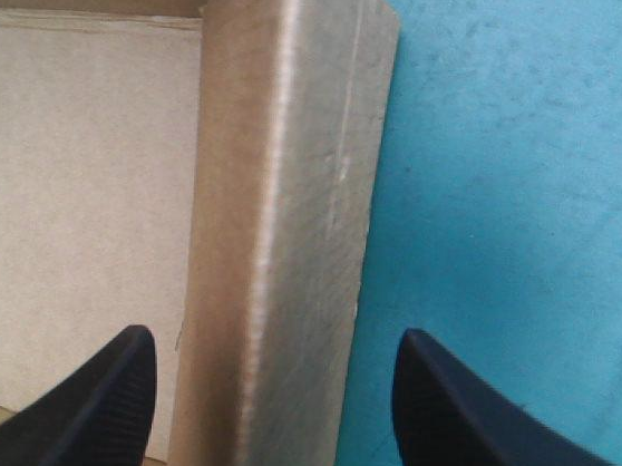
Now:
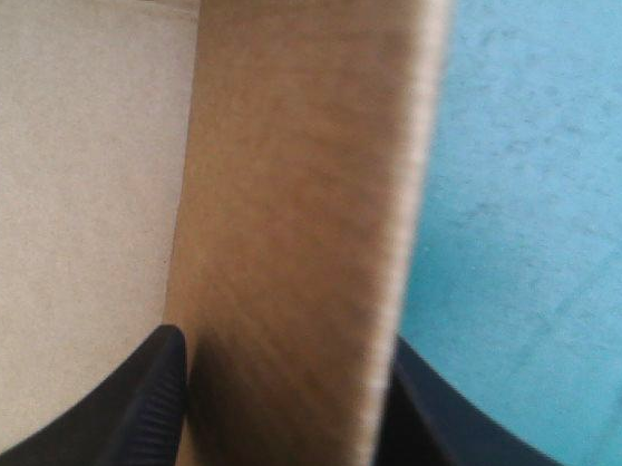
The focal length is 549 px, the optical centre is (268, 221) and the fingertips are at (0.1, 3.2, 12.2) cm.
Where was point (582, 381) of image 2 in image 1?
[585, 340]
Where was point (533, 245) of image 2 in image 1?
[525, 212]
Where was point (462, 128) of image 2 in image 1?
[453, 111]
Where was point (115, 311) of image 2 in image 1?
[169, 290]
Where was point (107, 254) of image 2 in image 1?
[162, 241]
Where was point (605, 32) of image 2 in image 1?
[580, 14]
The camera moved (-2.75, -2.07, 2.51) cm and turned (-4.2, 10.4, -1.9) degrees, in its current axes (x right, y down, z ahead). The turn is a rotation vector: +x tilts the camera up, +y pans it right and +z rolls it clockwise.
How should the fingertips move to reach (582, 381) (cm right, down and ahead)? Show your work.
Same point in image 1: (585, 340)
Lens distortion: small
With the camera's turn undone = (585, 340) rotated by (4.2, -10.4, 1.9) degrees = (457, 299)
Disparity in x = 457 − 582 = -125 px
Pixels from centre = 457 − 268 = 189 px
Depth = (focal length × move right − pixels from centre × move ahead) ÷ disparity = (549 × (-2.75) − 189 × 2.51) ÷ (-125) = (-1509.75 − 474.39) ÷ (-125) = -1984.14 ÷ (-125) = 15.9 cm
Right of the camera = (x − centre x) × depth ÷ focal length = (582 − 268) × 15.9 ÷ 549 = 9.1 cm
Down from the camera = (y − centre y) × depth ÷ focal length = (381 − 221) × 15.9 ÷ 549 = 4.6 cm
Offset = (right, down, depth) − fingertips = (9.1, 4.6, 15.9) − (0.1, 3.2, 12.2) = (9.0, 1.4, 3.7) cm
If I closed now, would that point be between the fingertips? no
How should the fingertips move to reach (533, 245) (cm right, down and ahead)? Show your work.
Same point in image 1: (525, 212)
Lens distortion: small
With the camera's turn undone = (525, 212) rotated by (4.2, -10.4, 1.9) degrees = (413, 180)
Disparity in x = 413 − 533 = -120 px
Pixels from centre = 413 − 268 = 145 px
Depth = (focal length × move right − pixels from centre × move ahead) ÷ disparity = (549 × (-2.75) − 145 × 2.51) ÷ (-120) = (-1509.75 − 363.95) ÷ (-120) = -1873.7 ÷ (-120) = 15.6 cm
Right of the camera = (x − centre x) × depth ÷ focal length = (533 − 268) × 15.6 ÷ 549 = 7.5 cm
Down from the camera = (y − centre y) × depth ÷ focal length = (245 − 221) × 15.6 ÷ 549 = 0.7 cm
Offset = (right, down, depth) − fingertips = (7.5, 0.7, 15.6) − (0.1, 3.2, 12.2) = (7.4, -2.5, 3.4) cm
If I closed now, would that point be between the fingertips? no
